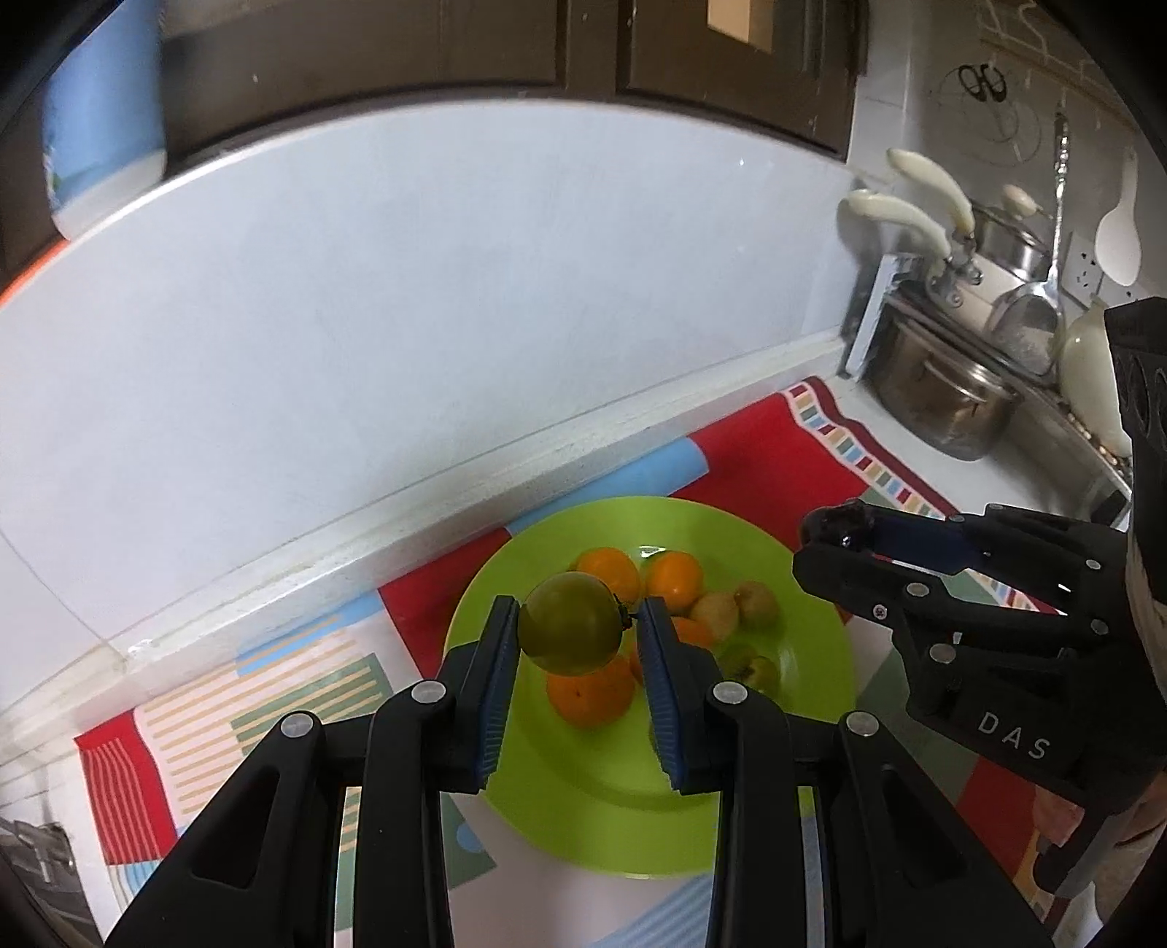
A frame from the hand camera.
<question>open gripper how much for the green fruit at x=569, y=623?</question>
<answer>roughly 1.0in</answer>
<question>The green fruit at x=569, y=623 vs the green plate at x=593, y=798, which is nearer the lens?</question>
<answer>the green fruit</answer>
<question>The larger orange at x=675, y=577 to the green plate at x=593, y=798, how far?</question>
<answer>roughly 4.7in</answer>
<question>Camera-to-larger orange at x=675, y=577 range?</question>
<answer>roughly 9.1in</answer>
